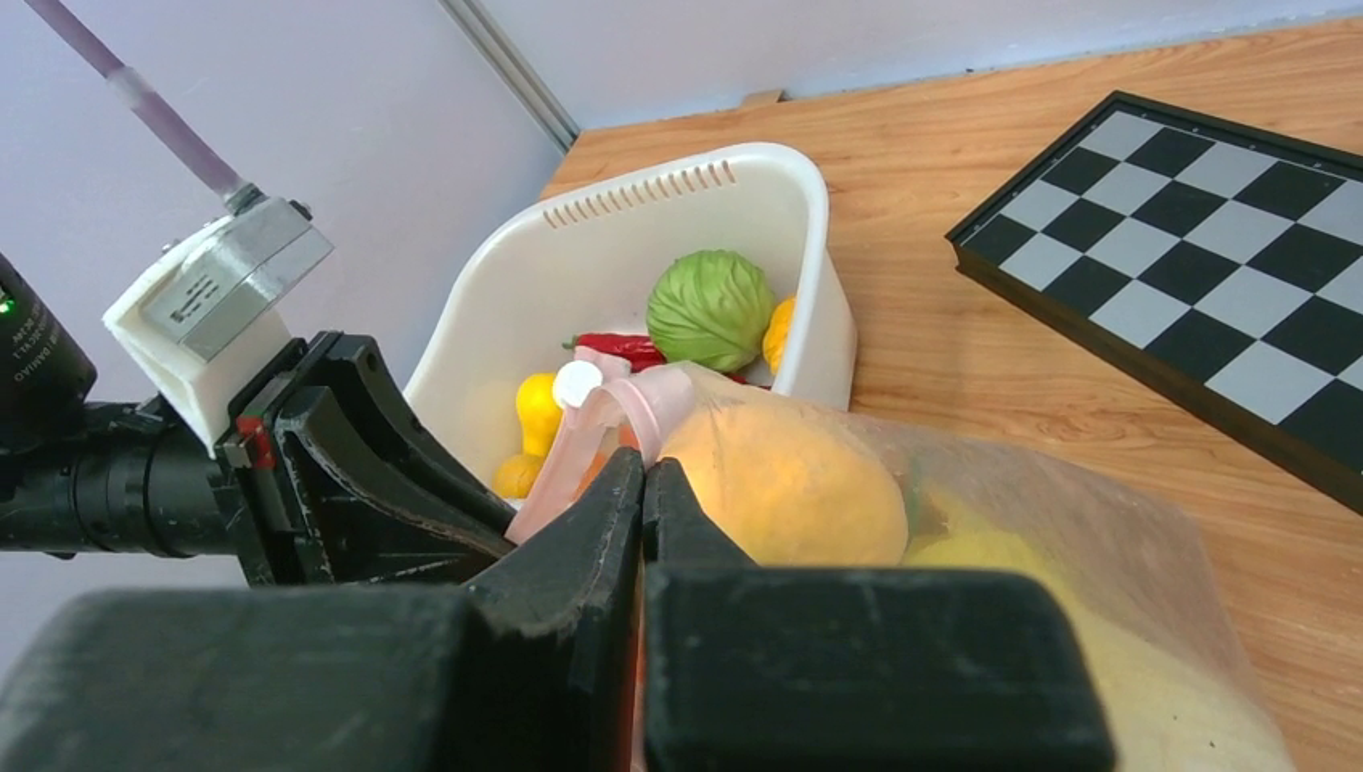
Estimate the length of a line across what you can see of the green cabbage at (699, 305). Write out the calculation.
True size ≈ 9.2 cm
Opposite edges: (651, 295), (769, 320)
Apparent size = √((769 − 651)² + (320 − 295)²) = 121 px
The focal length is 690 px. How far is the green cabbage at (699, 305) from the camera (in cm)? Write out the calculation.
Distance from the camera = focal length × true size ÷ apparent size = 690 × 9.2 ÷ 121 = 52.5 cm
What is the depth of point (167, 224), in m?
0.669
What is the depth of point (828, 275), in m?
0.415
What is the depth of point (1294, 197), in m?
0.383
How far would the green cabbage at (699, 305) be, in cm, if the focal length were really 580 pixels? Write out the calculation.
Distance from the camera = focal length × true size ÷ apparent size = 580 × 9.2 ÷ 121 = 44.1 cm
